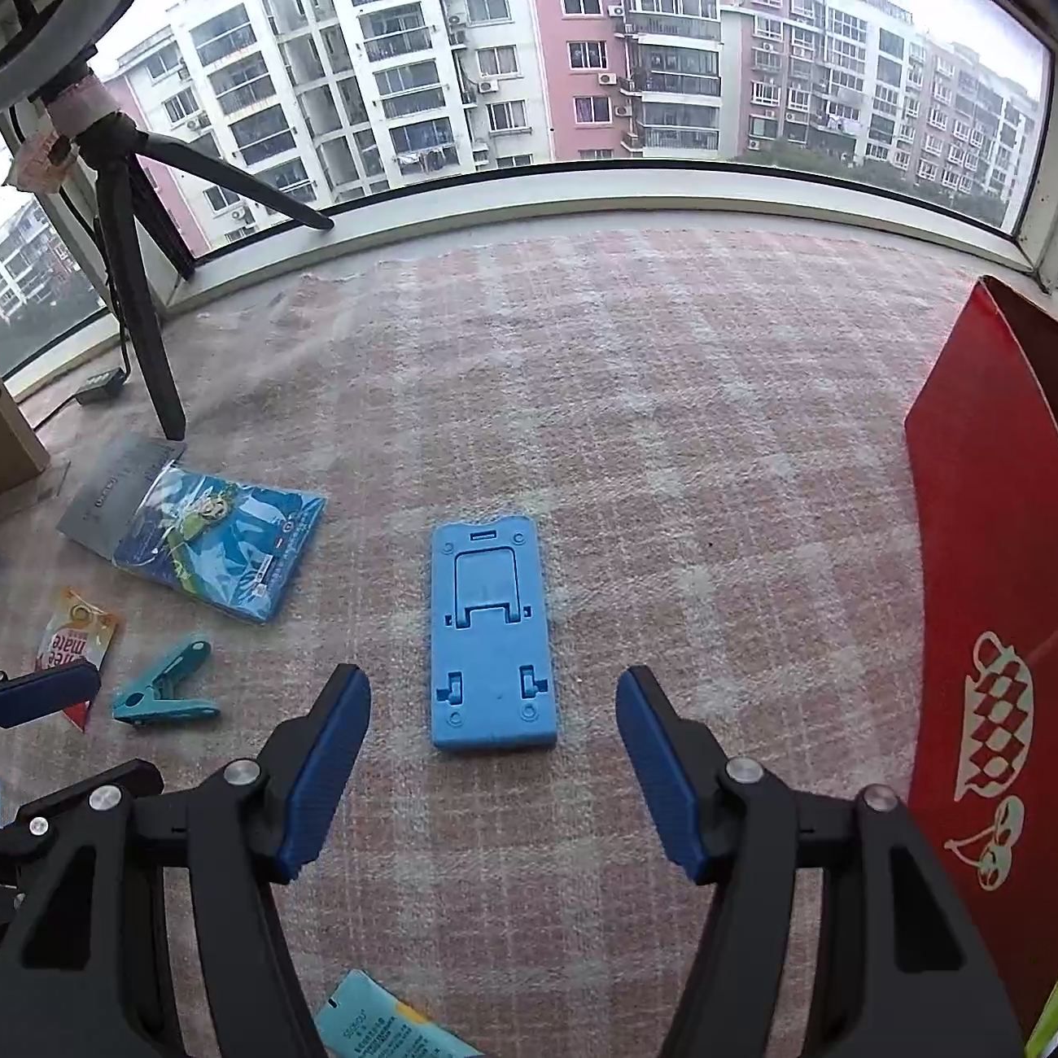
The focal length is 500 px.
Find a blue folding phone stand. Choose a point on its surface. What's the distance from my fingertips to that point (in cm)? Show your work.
Where the fingertips would meet: at (496, 680), depth ≈ 12.9 cm
Blue folding phone stand: at (491, 677), depth ≈ 14.3 cm
Ahead = object depth - fingertip depth = 14.3 - 12.9 = 1.4 cm
Right of the fingertips ≈ -0.1 cm
Down from the fingertips ≈ 0.3 cm
Distance = √(ahead² + right² + down²) = √(1.4² + (-0.1)² + 0.3²) = 1.4 cm
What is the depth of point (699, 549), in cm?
16.0
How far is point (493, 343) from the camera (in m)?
0.225
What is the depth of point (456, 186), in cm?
28.8
